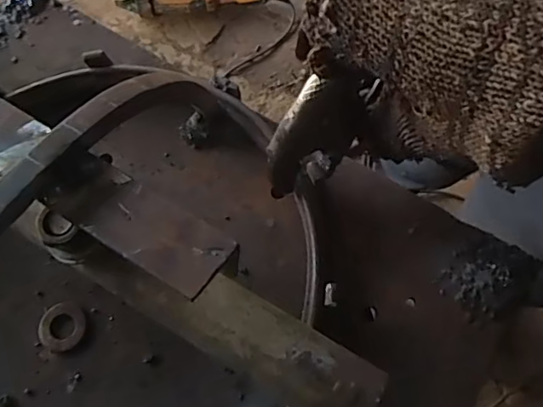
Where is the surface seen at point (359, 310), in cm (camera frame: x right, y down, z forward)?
(4.3, 5.2, 26.5)

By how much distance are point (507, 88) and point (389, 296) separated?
0.442 feet

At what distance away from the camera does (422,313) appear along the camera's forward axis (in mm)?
267

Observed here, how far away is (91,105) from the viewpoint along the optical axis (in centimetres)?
19.8

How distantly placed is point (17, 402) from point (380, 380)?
0.174m

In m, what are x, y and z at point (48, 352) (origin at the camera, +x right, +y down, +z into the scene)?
(-0.110, 0.073, 0.269)

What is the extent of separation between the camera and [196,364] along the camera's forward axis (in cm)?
26.5

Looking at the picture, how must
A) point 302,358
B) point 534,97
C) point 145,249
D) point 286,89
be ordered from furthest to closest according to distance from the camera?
point 286,89
point 302,358
point 145,249
point 534,97

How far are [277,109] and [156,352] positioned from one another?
1020mm

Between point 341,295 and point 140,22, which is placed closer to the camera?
point 341,295

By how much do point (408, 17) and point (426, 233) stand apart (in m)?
0.142

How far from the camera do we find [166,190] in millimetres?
293

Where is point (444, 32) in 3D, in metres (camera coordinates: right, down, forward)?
(0.050, -0.049, 0.157)

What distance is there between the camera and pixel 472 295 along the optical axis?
0.866ft

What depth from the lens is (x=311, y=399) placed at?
0.214 meters

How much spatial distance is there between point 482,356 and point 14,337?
22.8cm

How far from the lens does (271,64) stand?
1.277 m

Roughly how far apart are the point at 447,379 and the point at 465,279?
0.048 metres

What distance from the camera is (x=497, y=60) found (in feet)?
0.504

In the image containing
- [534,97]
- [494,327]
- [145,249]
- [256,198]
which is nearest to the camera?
[534,97]

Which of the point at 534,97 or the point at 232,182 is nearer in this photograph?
the point at 534,97

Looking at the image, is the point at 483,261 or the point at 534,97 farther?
the point at 483,261

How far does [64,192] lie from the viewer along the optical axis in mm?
191
